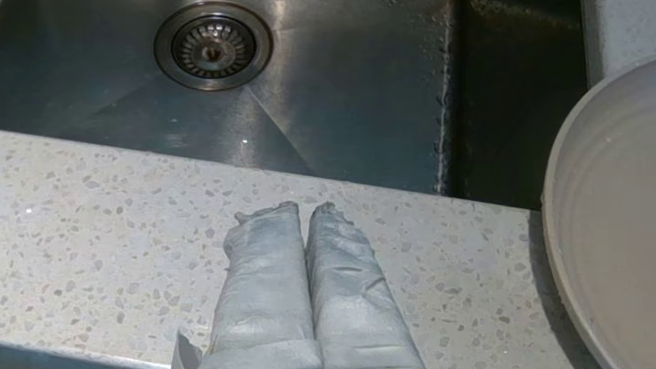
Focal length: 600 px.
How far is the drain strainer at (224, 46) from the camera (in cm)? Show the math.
Real span ~ 11.7 cm
Edges: (154, 46), (270, 46)
Apparent span = 270 - 154 = 116 px
Depth = focal length * real span / apparent span = 600 * 11.7 / 116 = 60.5 cm
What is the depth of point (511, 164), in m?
0.400
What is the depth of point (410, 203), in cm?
26.4
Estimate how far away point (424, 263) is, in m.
0.251
